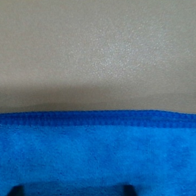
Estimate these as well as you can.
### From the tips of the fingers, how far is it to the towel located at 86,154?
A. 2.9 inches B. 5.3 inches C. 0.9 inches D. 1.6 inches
D. 1.6 inches

